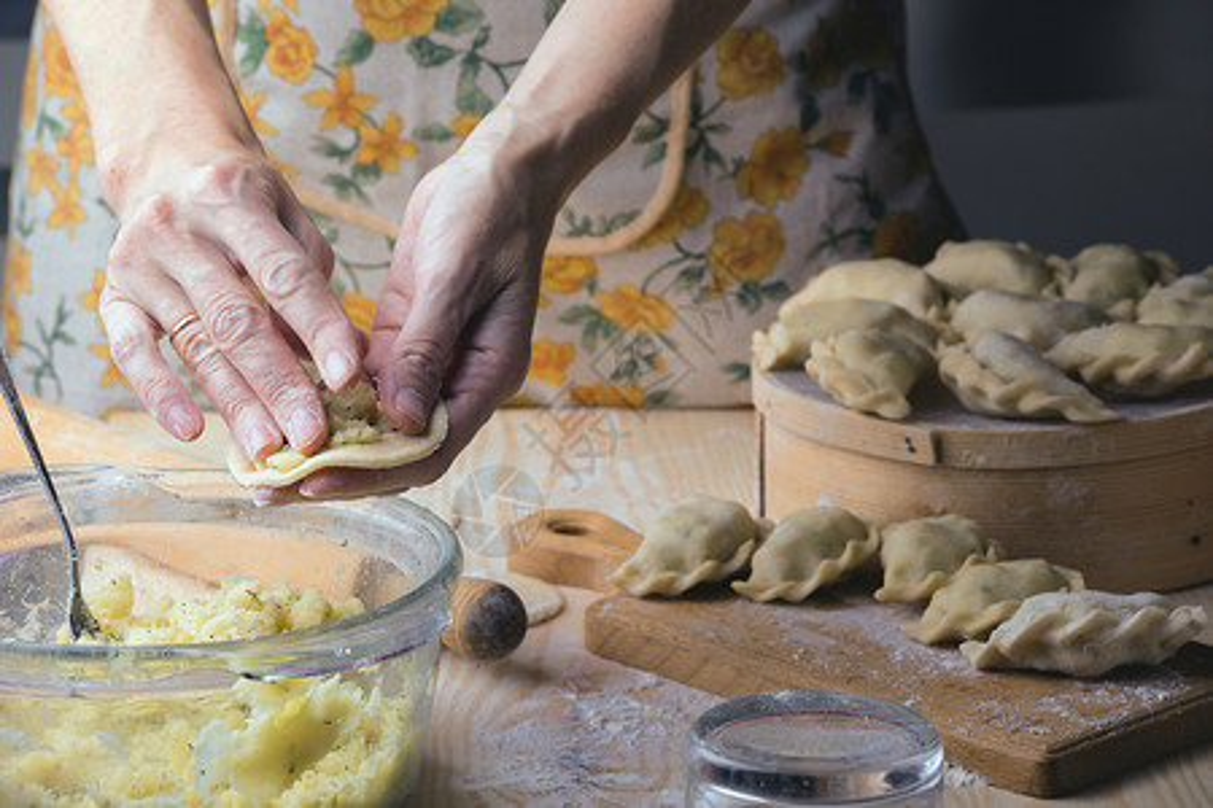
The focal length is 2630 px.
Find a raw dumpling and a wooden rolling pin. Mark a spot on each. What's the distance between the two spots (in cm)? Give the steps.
Raw dumpling: at (346, 443), depth ≈ 100.2 cm
Wooden rolling pin: at (486, 620), depth ≈ 106.1 cm
Gap in the image plane ≈ 8.8 cm
Depth gap = 106.1 − 100.2 = 5.9 cm
Distance = √(gap in the image plane² + depth gap²) = √(8.8² + 5.9²) = 10.6 cm
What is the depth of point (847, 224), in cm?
148.8
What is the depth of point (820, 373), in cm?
118.5
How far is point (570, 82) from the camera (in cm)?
115.4
